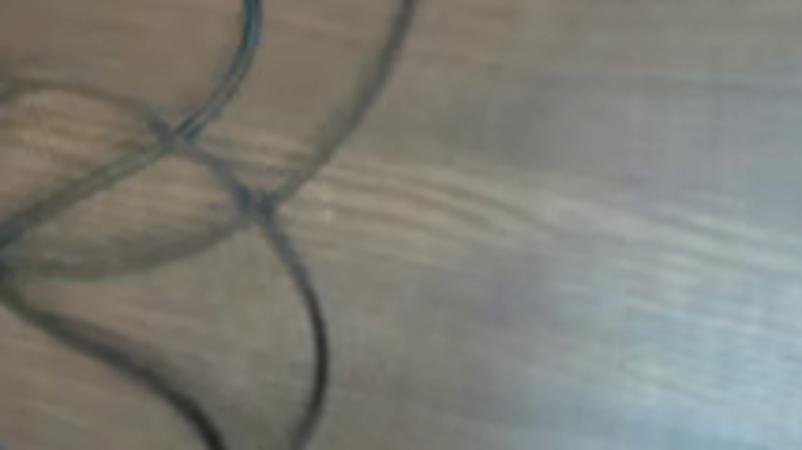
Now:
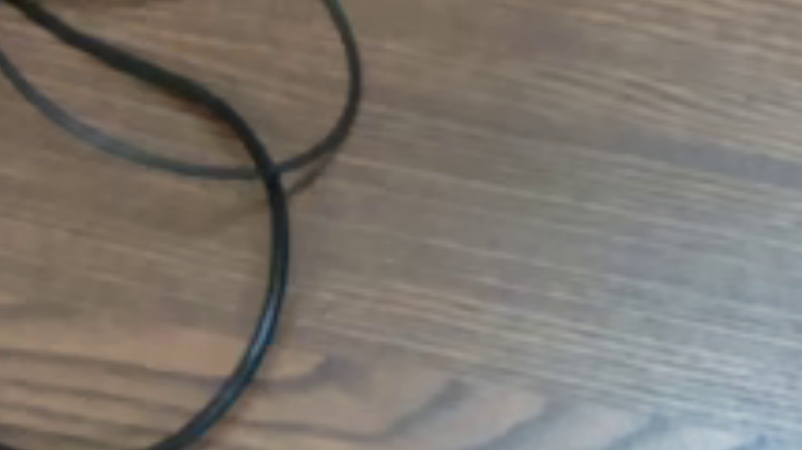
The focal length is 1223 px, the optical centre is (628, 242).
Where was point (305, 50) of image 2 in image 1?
[272, 329]
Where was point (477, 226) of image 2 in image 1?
out of view
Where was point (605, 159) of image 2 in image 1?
[574, 445]
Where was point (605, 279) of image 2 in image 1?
out of view
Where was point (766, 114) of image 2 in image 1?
[738, 393]
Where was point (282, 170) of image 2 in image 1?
out of view
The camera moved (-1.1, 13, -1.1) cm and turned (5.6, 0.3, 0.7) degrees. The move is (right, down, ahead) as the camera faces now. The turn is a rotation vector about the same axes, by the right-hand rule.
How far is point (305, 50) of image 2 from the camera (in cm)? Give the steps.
Match in image 1: (272, 329)
Lens distortion: small
With the camera's turn undone = (272, 329) rotated by (-5.6, -0.3, -0.7) degrees = (263, 455)
Shift in y = 455 - 50 = 405 px
Pixels from centre = 455 - 242 = 213 px
Depth = (focal length · move down - pixels from centre · move ahead) / shift = (1223 · 13 - 213 · (-1.1)) / 405 = (15899 - (-234.3)) / 405 = 16133.3 / 405 = 39.8 cm
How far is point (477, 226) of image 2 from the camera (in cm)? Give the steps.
Match in image 1: out of view, so can't triangulate
Estimated depth ≈ 38.5 cm
